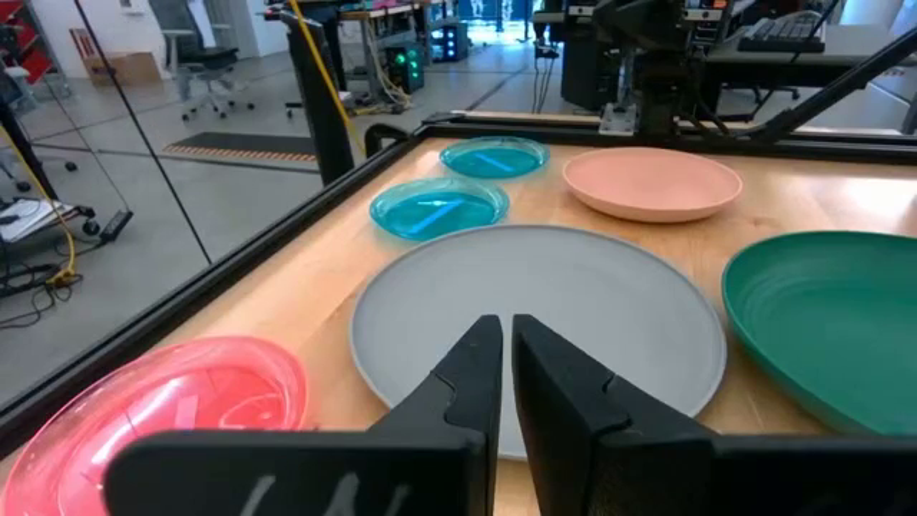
Q: I need to line up with the grey plate seen at (565,274). How far sideways?
A: Looks like 3.1 inches to the right.
Q: quick check: the dark green plate seen at (820,287) left or right of the tool tip
A: Right.
Q: How much more forward travel do the fingers need to be level with the dark green plate seen at (820,287)?
A: It's 10.0 inches.
Q: Range to the grey plate seen at (565,274)?
A: Its depth is about 15.9 inches.
